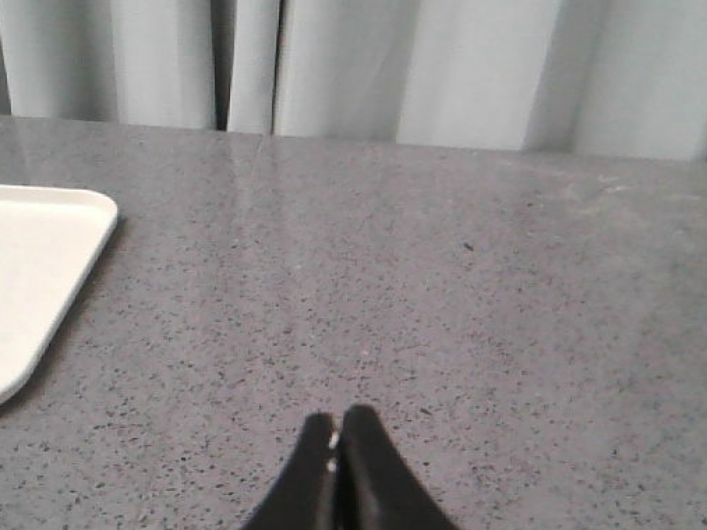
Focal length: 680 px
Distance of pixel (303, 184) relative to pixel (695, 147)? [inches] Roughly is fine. Estimated: 15 in.
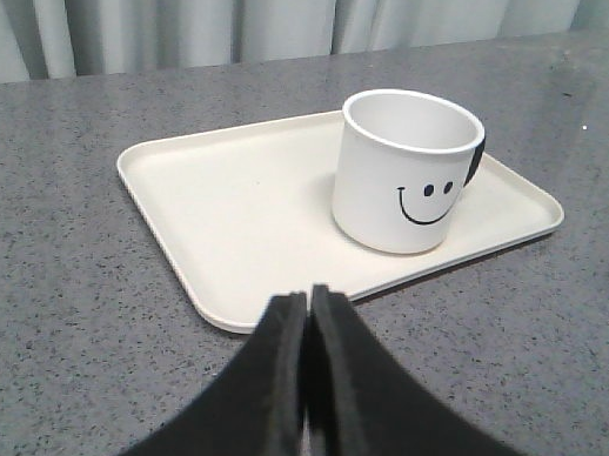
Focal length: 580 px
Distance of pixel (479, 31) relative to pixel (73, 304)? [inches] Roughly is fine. Estimated: 28 in.
